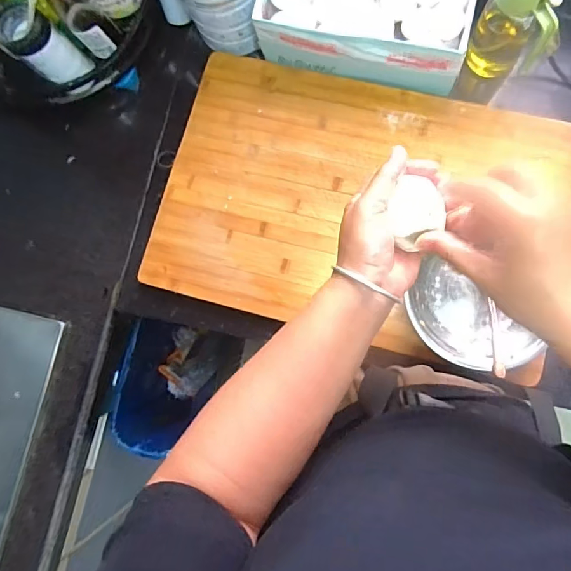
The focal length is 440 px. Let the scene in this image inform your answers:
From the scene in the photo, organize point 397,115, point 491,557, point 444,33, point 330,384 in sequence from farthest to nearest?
point 397,115, point 444,33, point 330,384, point 491,557

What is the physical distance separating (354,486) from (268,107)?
516 mm

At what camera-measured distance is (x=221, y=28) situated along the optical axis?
59.5cm

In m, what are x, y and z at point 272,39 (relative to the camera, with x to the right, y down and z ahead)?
(-0.016, -0.332, 0.570)

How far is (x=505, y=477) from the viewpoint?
30.8cm

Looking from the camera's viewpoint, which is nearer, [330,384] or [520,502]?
[520,502]

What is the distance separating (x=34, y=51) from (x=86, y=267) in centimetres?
29.7

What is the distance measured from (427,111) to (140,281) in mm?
476

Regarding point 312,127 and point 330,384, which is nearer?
point 330,384

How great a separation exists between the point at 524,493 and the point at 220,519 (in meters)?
0.208

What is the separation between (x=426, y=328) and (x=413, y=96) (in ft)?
1.092

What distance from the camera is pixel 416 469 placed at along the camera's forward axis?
30.4cm

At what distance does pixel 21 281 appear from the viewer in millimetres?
707

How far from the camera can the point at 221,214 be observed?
2.089ft

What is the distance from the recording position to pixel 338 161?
0.605m

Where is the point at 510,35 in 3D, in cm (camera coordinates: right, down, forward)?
(30.4, -33.7, 53.6)

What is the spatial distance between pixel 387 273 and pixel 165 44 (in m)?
0.590

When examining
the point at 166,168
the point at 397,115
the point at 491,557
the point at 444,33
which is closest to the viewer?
the point at 491,557

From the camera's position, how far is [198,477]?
0.339 metres

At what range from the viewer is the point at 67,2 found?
0.594 metres

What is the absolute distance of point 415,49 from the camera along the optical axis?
513 millimetres

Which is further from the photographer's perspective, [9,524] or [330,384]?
[9,524]

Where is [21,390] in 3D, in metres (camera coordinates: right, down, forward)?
(-0.372, 0.145, 0.691)
